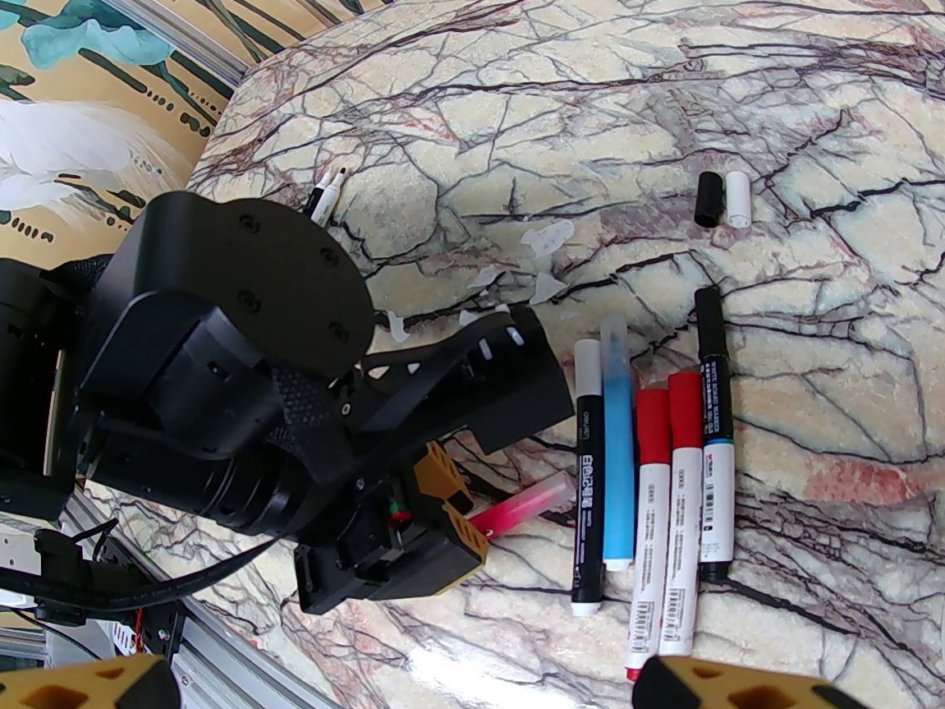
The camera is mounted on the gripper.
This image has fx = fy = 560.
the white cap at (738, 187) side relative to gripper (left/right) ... right
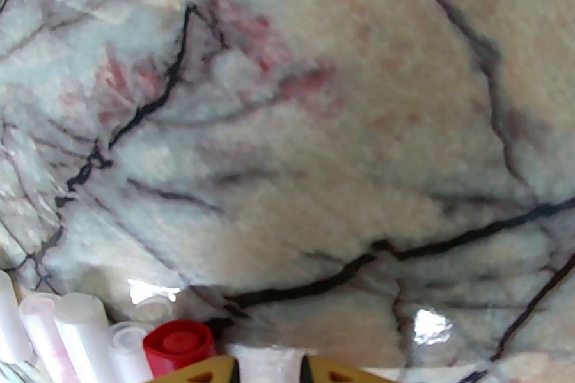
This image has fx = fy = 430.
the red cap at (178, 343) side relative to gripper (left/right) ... left
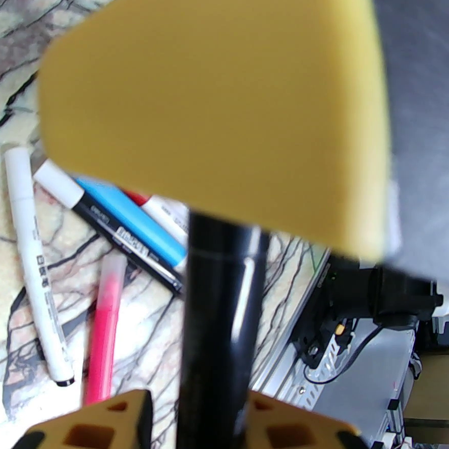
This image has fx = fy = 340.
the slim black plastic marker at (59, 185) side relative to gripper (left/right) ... left
